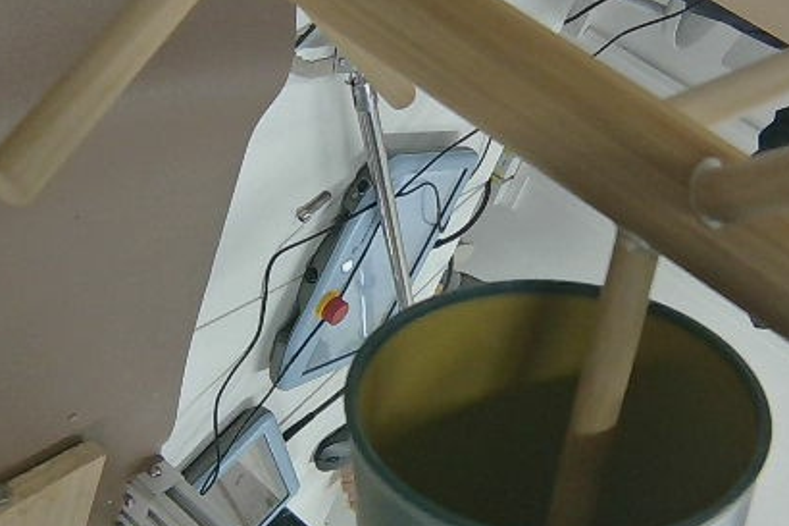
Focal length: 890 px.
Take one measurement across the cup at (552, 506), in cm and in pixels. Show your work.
Real size ~ 6.8 cm
Opposite edges: (358, 506), (747, 506)
Apparent size = 747 - 358 = 389 px
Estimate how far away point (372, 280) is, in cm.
100.0
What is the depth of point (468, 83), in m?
0.176
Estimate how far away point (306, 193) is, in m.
0.823
